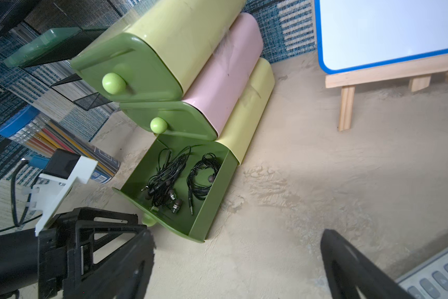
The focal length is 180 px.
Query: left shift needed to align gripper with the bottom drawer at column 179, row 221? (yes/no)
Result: yes
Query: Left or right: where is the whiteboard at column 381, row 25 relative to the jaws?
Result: right
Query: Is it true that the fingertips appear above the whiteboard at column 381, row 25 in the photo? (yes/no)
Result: no
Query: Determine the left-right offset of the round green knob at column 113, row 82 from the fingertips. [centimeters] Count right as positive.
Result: -15.4
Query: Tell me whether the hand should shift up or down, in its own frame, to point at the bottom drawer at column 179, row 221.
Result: down
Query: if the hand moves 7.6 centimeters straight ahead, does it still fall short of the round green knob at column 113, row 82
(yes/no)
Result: yes
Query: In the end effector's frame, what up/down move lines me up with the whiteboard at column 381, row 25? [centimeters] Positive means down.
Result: -10.7
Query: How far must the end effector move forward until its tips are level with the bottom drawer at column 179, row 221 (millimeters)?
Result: 147
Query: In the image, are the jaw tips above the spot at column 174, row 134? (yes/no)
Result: no
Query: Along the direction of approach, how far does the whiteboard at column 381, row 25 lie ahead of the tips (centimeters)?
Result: 15.9
